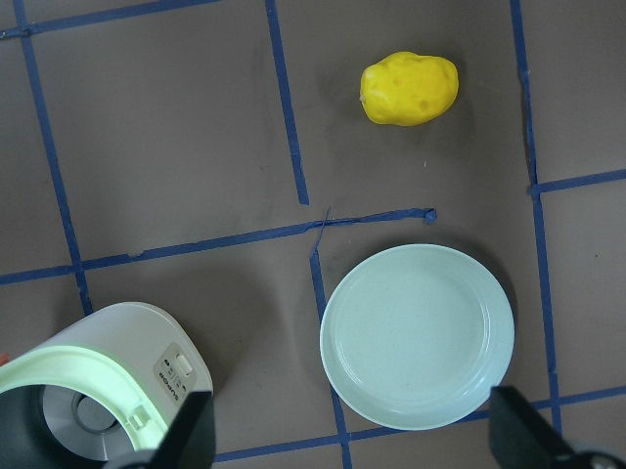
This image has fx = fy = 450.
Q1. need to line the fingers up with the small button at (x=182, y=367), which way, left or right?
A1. Left, no doubt.

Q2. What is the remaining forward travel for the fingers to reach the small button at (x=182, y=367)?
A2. I'd say 24.1 centimetres.

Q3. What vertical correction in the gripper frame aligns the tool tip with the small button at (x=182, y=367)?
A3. Shift 8.4 centimetres down.

